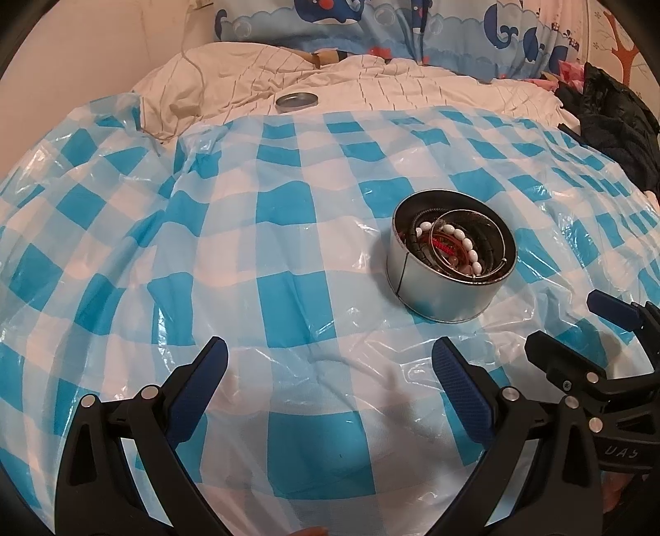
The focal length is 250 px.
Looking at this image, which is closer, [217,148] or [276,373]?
[276,373]

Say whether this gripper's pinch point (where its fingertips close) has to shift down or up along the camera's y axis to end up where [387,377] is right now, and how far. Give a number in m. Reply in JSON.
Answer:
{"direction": "down", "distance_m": 0.034}

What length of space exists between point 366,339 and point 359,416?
0.051 meters

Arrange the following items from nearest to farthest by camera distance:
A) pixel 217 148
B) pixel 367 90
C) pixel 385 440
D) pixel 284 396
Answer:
pixel 385 440
pixel 284 396
pixel 217 148
pixel 367 90

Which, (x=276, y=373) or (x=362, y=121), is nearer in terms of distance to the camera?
(x=276, y=373)

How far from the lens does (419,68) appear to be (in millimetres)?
639

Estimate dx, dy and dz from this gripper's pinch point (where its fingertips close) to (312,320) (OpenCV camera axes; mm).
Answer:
(-11, 0, 40)

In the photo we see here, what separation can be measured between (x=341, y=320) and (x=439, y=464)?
11.5cm

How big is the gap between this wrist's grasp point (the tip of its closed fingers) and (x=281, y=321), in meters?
0.053

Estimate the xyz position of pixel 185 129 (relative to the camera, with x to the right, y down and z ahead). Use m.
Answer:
(-0.352, -0.344, 0.485)

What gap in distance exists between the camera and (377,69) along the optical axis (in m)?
0.601

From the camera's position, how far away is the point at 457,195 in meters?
0.189

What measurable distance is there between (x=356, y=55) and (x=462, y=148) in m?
0.654

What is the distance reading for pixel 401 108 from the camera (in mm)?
461

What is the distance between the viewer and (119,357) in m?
0.148

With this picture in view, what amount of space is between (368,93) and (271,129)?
32.3cm

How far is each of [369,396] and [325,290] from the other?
0.080 m

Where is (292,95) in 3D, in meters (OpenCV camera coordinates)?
(-0.091, -0.436, 0.526)

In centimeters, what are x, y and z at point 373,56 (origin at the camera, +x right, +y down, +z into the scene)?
(16.0, -74.7, 65.3)

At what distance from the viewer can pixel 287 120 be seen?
40.2cm

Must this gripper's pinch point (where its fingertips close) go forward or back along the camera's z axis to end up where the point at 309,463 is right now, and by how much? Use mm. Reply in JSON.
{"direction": "back", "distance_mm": 23}

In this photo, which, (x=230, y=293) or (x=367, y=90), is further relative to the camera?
(x=367, y=90)

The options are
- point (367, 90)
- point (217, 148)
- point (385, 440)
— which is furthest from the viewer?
point (367, 90)

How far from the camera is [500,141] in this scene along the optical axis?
33.9 cm

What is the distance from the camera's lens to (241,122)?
34.3 cm

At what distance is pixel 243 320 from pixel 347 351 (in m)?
0.076

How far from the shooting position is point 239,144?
306mm
